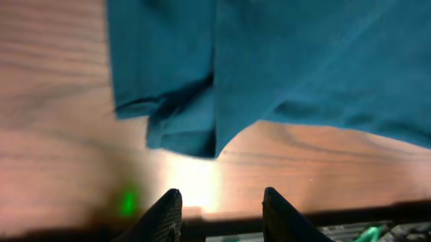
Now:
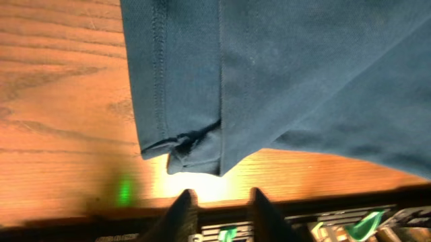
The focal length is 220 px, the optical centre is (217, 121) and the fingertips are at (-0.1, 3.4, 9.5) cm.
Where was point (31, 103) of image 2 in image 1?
[50, 112]
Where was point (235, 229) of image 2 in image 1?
[238, 241]
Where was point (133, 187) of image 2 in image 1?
[137, 197]
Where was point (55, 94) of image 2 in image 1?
[72, 104]
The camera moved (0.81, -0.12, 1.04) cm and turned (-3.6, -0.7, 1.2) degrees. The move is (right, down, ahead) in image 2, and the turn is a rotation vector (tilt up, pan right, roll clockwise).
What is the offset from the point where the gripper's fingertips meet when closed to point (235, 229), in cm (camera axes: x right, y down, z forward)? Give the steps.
In image 1: (238, 241)
Lens distortion: small
Corrected for the turn = (238, 241) rotated by (3.6, 0.7, -1.2) degrees = (242, 223)
Disparity in x = 242 − 235 = 7 px, too small to triangulate
Depth by eye ≈ 28.6 cm
Right of the camera ≈ 2.4 cm
Down from the camera ≈ 14.2 cm
Offset = (right, down, depth) − fingertips = (2.4, 14.2, 28.6) − (-0.1, 3.4, 9.5) = (2.5, 10.8, 19.1) cm
Between the fingers? no
